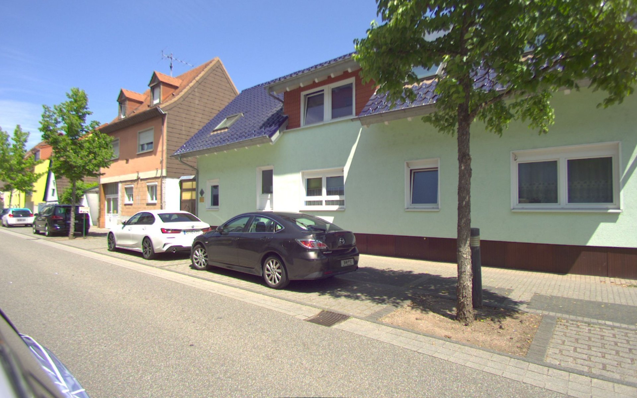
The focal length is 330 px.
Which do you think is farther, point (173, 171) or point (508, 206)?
point (173, 171)

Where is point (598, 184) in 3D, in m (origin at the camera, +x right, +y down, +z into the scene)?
(6.23, -0.29, 7.22)

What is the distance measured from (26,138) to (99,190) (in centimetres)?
1149

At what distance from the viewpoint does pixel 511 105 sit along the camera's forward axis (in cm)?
582

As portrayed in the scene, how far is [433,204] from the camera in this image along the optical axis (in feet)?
30.7

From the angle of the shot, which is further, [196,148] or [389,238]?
[196,148]

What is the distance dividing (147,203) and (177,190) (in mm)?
2426

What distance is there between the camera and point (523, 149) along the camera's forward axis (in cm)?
794

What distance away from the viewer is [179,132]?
766 inches

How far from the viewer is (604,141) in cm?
703

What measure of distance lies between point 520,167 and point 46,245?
17.5m

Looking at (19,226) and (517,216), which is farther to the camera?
(19,226)

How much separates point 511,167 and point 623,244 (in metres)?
2.60

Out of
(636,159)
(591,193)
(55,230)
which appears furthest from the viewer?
(55,230)

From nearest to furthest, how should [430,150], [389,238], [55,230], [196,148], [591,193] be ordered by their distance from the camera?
[591,193], [430,150], [389,238], [196,148], [55,230]

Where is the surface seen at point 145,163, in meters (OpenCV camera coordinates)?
(-10.20, -2.02, 20.15)

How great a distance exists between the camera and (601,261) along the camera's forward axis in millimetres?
7006

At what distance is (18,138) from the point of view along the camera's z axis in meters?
28.8

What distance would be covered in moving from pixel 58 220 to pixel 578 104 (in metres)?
21.7

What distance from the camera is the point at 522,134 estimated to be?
793 centimetres

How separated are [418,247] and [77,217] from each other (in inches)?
704

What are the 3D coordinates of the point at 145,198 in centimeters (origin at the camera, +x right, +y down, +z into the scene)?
(-1024, 4, 2015)

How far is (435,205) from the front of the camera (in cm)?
932
